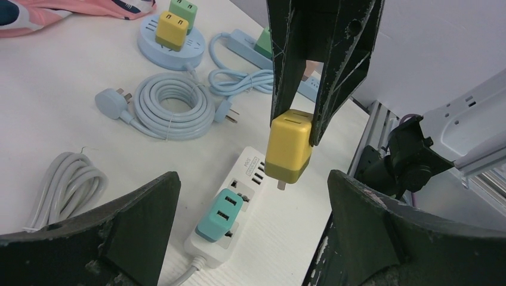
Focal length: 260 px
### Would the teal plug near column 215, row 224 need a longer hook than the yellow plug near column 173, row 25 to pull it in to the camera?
no

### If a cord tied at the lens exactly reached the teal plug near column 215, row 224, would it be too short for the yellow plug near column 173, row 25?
yes

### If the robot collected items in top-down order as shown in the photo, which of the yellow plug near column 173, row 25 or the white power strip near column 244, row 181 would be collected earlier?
the yellow plug

